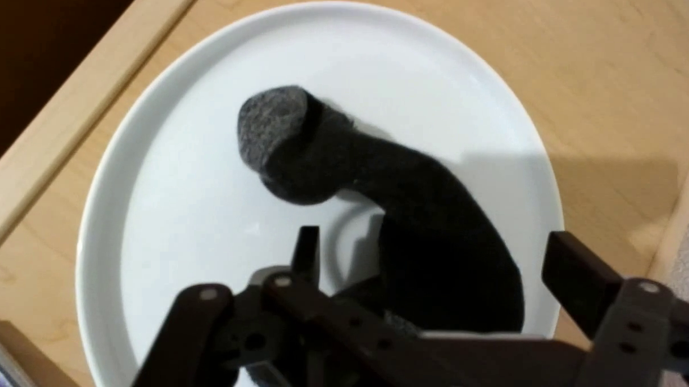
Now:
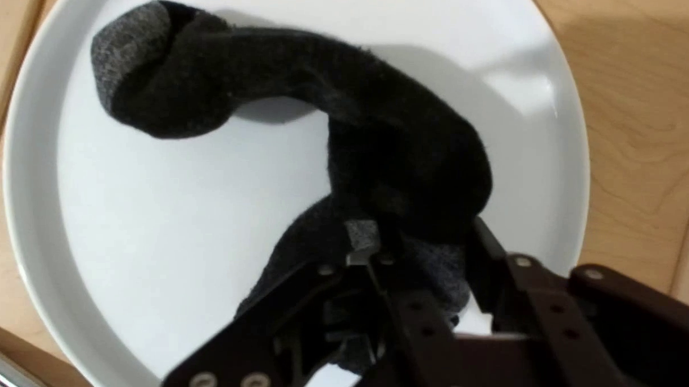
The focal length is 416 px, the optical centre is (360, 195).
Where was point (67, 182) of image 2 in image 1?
[136, 204]
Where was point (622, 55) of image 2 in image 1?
[586, 207]
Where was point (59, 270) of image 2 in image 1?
[104, 285]
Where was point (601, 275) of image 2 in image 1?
on the gripper
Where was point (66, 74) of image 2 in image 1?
[168, 110]
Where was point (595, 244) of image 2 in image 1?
hidden
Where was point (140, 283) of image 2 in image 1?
hidden
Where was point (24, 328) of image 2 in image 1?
[40, 335]
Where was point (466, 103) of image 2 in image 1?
hidden
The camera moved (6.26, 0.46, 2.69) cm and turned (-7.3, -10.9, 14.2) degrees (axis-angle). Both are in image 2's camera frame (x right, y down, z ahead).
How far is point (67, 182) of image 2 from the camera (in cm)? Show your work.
Match in image 1: (136, 204)
Lens distortion: small
Corrected for the turn = (136, 204) rotated by (7.3, 10.9, -14.2) degrees = (231, 194)
Shift in x = 231 - 67 = 164 px
Pixels from centre = 231 - 360 = -129 px
Depth = (focal length * move right - pixels from centre * move ahead) / shift = (416 * 6.26 - (-129) * 2.69) / 164 = (2604.16 - (-347.01)) / 164 = 2951.17 / 164 = 18.0 cm
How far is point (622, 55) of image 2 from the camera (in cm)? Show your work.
Match in image 1: (586, 207)
Lens distortion: small
Corrected for the turn = (586, 207) rotated by (7.3, 10.9, -14.2) degrees = (694, 77)
Shift in x = 694 - 622 = 72 px
Pixels from centre = 694 - 360 = 334 px
Depth = (focal length * move right - pixels from centre * move ahead) / shift = (416 * 6.26 - 334 * 2.69) / 72 = (2604.16 - 898.46) / 72 = 1705.7 / 72 = 23.7 cm
